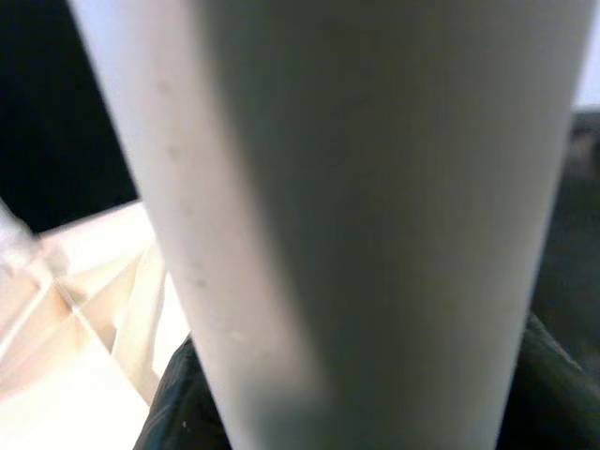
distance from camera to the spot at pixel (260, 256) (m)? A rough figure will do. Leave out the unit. 0.05
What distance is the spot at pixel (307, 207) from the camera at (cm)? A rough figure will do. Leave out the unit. 5
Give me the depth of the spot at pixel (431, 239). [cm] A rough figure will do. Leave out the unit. 5
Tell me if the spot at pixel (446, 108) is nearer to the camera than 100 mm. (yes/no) yes
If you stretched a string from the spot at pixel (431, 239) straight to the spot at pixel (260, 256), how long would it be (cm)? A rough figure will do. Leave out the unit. 2
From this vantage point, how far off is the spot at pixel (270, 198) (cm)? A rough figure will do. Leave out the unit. 5
